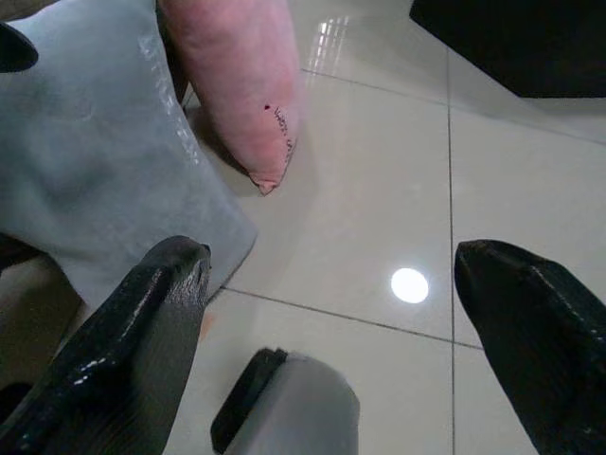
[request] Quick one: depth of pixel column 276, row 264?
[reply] ~62.4 cm
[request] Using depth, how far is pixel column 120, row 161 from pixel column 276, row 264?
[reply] ~33.5 cm
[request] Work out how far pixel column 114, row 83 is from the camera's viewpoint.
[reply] ~31.3 cm
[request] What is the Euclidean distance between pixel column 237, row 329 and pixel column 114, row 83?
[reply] ~37.2 cm
